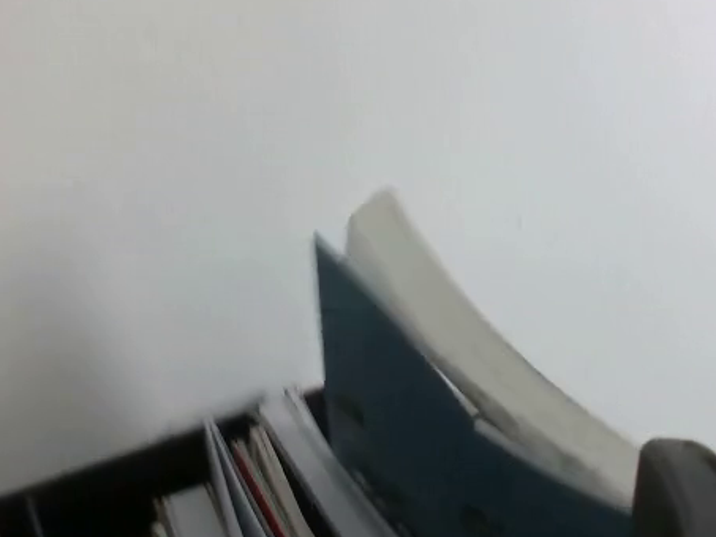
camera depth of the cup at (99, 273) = No cup in view.
